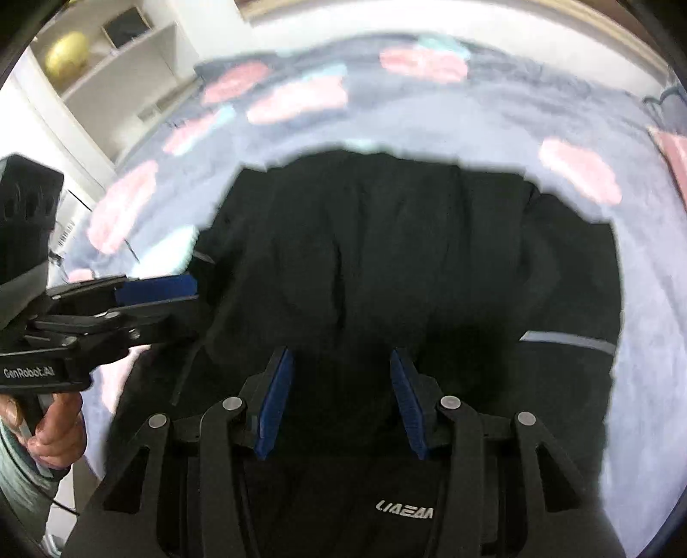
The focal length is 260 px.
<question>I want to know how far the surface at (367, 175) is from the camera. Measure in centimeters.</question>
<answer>around 20.2 cm</answer>
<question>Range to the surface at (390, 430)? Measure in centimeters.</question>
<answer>around 15.8 cm</answer>
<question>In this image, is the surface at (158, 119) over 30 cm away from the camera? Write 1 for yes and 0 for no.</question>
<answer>1</answer>
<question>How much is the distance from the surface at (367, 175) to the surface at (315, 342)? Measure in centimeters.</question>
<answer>around 13.6 cm</answer>
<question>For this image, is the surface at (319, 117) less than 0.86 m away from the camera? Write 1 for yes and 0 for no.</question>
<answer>1</answer>
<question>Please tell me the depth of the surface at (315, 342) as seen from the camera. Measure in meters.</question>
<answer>around 0.176 m</answer>
